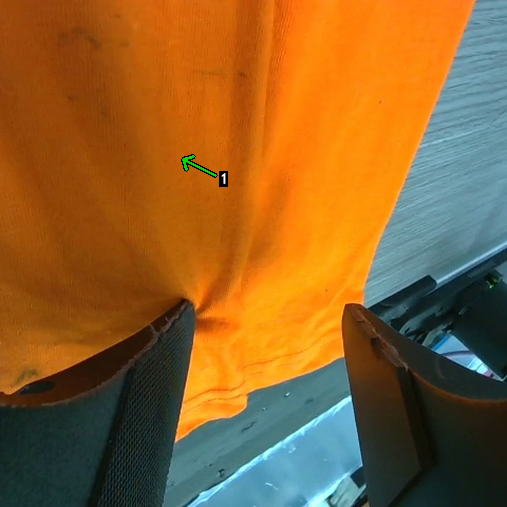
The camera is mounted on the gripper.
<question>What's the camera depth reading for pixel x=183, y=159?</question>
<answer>approx. 107 millimetres</answer>
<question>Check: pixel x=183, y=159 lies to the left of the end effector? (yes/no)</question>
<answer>yes</answer>
